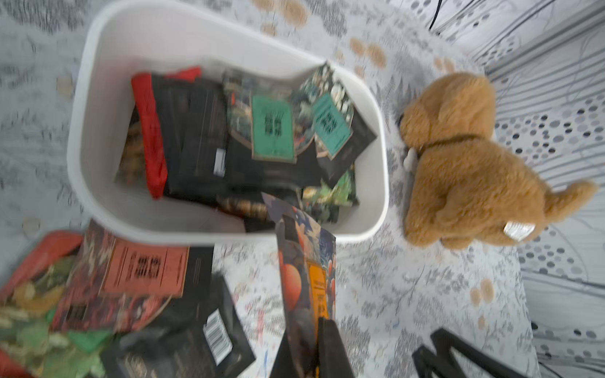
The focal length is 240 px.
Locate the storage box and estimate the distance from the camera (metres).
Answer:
[82, 124], 0.141 metres

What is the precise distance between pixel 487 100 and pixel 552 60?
456 millimetres

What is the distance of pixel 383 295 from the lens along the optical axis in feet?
1.016

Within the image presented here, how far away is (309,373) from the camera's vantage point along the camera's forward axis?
66mm

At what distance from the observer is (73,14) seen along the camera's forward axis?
0.679ft

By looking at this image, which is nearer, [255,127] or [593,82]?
[255,127]

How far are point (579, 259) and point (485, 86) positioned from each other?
455 mm

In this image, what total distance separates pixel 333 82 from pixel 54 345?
277 mm

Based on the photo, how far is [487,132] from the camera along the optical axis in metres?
0.328

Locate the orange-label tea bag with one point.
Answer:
(307, 267)

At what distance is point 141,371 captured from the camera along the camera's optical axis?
6.46 inches

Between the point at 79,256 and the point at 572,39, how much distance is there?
890 millimetres

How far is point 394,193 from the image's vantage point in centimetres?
35.8

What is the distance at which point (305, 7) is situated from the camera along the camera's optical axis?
33.9 cm

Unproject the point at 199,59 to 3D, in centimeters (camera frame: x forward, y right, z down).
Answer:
(22.1, -9.0, -10.7)

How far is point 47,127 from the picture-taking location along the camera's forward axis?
18.5 centimetres

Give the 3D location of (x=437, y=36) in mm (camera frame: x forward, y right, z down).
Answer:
(515, 283, -300)

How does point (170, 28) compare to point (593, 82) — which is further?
point (593, 82)
